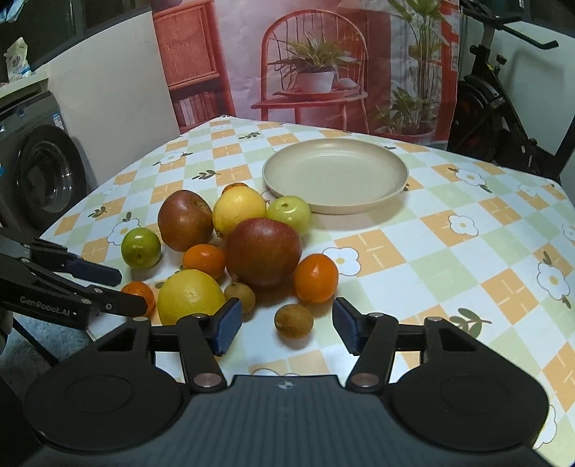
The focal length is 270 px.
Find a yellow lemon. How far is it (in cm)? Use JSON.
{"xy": [190, 291], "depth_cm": 18.1}
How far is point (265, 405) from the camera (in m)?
0.048
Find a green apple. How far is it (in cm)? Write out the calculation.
Position in the image: (292, 211)
Edges: (272, 202), (311, 222)
Span in the image = sqrt((311 - 272)^2 + (222 - 202)^2) = 44 px
Actual span: about 4.4 cm
Depth = focal length * actual span / span in the image = 270 * 4.4 / 44 = 27.0 cm
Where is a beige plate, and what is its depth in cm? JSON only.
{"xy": [340, 175], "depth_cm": 36.7}
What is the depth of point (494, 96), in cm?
80.6
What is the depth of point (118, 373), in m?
0.050
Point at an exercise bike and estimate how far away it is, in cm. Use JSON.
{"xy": [478, 135], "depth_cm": 99.9}
